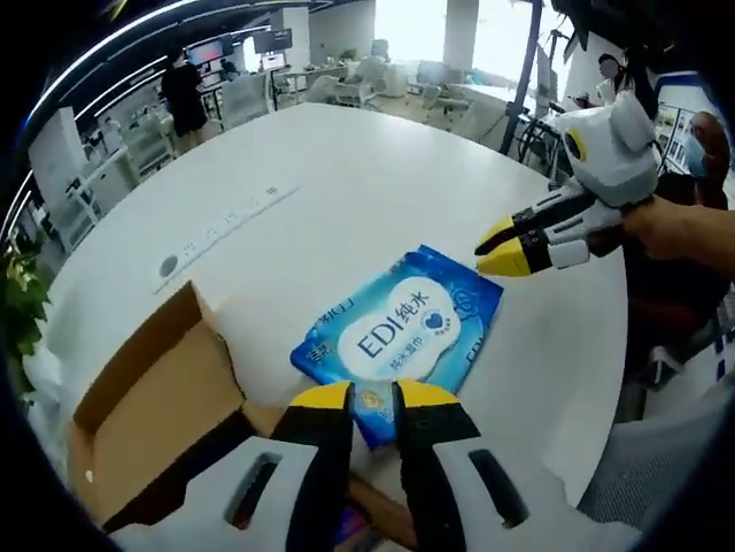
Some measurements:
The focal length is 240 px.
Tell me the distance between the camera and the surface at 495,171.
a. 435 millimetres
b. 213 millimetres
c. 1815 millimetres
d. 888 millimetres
a. 435 millimetres

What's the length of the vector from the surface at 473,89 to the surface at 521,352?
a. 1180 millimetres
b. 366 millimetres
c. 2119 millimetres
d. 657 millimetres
c. 2119 millimetres

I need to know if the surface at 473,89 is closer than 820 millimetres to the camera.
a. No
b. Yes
a. No

